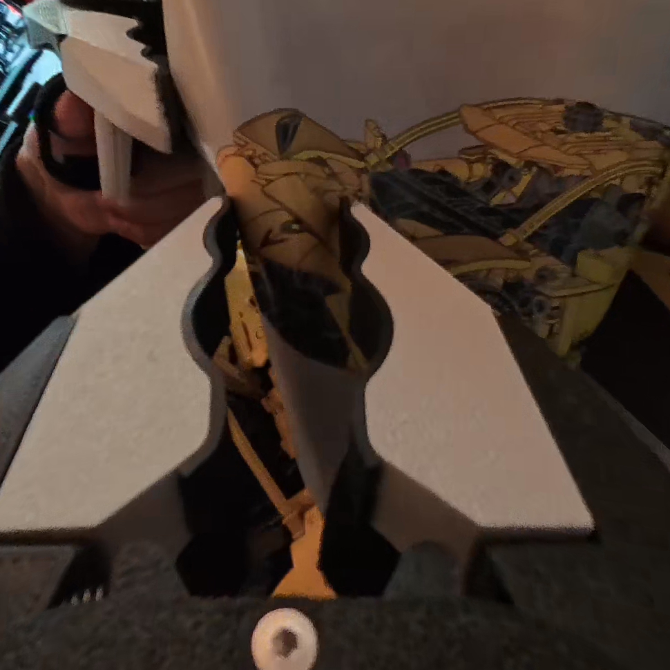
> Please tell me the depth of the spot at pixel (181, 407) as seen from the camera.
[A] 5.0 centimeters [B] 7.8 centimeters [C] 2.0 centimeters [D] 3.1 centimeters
B
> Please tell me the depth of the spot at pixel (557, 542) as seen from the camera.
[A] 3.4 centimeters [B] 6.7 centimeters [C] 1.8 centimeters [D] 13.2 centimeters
B
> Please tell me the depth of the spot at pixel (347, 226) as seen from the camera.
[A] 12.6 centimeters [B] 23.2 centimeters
A
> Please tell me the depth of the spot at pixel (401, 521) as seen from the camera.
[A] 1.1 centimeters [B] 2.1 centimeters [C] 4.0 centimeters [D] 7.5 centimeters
D
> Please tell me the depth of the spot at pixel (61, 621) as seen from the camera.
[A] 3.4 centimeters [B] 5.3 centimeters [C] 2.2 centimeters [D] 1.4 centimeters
B
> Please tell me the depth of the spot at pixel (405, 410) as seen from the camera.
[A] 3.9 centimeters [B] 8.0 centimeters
B
